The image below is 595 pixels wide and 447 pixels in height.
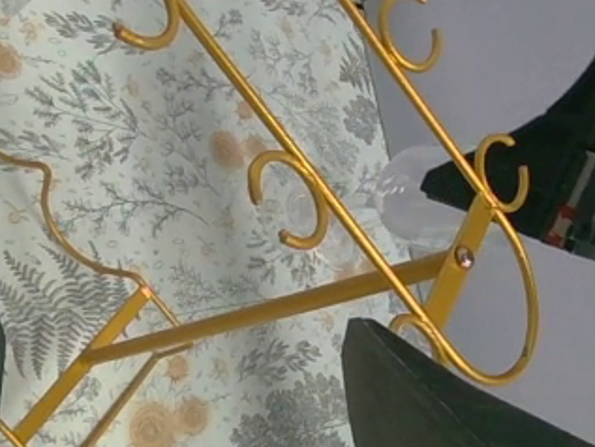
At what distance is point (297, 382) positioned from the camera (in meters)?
0.714

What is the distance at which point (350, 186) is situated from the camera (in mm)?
849

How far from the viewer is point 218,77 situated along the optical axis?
29.57 inches

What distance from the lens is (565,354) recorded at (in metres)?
0.858

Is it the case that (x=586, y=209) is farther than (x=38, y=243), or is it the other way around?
(x=38, y=243)

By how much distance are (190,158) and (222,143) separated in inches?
1.75

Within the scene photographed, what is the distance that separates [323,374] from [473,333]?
24.9 cm

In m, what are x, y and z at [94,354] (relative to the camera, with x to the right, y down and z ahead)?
(-0.131, 0.084, 0.504)

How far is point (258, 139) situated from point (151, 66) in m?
0.129

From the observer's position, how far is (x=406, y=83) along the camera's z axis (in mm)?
332

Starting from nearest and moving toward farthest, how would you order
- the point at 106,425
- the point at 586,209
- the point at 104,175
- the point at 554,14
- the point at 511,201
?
the point at 586,209 < the point at 511,201 < the point at 106,425 < the point at 104,175 < the point at 554,14

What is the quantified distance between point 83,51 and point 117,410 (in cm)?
28.8

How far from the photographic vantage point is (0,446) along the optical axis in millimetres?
500

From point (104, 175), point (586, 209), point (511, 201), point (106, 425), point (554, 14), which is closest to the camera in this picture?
point (586, 209)

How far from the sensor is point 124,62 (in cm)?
67.3

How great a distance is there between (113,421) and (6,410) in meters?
0.084

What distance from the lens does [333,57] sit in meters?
0.893

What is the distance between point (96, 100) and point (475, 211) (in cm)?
38.9

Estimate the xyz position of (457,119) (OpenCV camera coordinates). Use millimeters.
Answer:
(176, -118, 948)

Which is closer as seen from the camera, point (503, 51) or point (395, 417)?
point (395, 417)

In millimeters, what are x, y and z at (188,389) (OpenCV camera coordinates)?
(-87, 130, 627)

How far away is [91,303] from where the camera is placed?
1.912 ft

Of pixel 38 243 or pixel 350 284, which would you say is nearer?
pixel 350 284
